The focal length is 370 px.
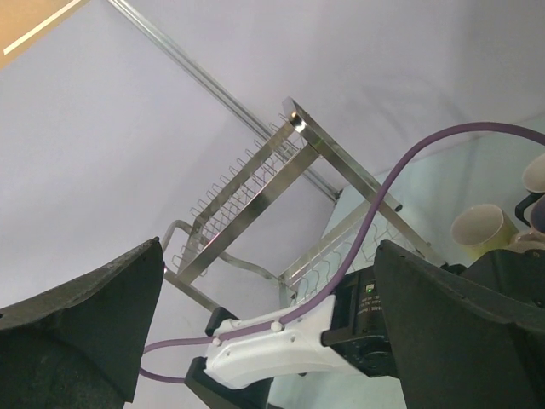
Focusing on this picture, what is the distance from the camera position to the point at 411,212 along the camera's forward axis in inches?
35.02

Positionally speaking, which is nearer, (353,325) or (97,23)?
(353,325)

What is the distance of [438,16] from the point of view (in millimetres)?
710

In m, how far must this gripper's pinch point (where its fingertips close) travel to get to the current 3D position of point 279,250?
1.016

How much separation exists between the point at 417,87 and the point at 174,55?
69.5cm

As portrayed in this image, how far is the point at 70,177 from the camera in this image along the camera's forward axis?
0.881 m

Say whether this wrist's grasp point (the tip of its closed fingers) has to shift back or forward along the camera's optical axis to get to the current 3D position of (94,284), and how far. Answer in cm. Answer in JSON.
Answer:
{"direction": "back", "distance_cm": 5.3}

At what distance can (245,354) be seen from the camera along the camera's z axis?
0.347m

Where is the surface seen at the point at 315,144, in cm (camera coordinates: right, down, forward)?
(6.9, -9.7, 59.3)

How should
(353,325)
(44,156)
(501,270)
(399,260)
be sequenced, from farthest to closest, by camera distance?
(44,156) → (353,325) → (501,270) → (399,260)

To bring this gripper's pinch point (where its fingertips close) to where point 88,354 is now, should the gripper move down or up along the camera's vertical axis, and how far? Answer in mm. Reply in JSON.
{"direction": "down", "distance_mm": 19}

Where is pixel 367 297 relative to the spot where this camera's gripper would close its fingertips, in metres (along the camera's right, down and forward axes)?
(0.076, 0.056, 0.139)

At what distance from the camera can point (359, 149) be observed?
1092 millimetres

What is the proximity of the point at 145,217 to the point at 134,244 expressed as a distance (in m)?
0.073

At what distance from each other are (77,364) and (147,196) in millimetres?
936

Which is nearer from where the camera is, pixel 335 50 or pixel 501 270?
pixel 501 270

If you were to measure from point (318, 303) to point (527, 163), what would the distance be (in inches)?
24.45

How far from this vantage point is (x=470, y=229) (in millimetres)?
590

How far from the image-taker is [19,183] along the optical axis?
0.823 metres

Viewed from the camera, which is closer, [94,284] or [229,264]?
[94,284]

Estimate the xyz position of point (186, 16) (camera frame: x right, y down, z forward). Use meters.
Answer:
(-0.233, -0.510, 0.992)

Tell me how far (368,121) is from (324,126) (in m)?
0.138

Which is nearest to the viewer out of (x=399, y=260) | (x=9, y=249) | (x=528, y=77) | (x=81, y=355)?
(x=81, y=355)

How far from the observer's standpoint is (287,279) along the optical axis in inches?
40.86

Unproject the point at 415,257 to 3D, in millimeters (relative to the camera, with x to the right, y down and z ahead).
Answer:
(46, 17, 118)

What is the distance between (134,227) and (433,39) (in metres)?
0.813

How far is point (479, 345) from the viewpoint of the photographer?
0.075 m
